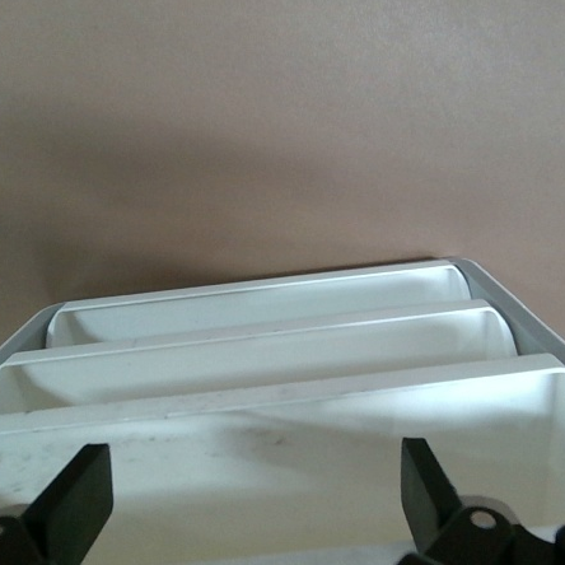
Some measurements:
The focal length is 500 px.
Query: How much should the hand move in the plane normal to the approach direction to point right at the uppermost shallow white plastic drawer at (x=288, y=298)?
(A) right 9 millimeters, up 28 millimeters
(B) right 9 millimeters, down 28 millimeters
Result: A
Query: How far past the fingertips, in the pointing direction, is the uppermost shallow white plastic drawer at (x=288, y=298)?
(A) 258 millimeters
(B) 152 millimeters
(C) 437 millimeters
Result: B
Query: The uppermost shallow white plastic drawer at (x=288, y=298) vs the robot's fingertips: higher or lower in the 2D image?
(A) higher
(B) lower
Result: A
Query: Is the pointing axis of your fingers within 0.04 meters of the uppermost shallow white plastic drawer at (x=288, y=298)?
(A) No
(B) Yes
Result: B
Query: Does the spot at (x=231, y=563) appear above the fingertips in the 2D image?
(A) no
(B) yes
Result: A
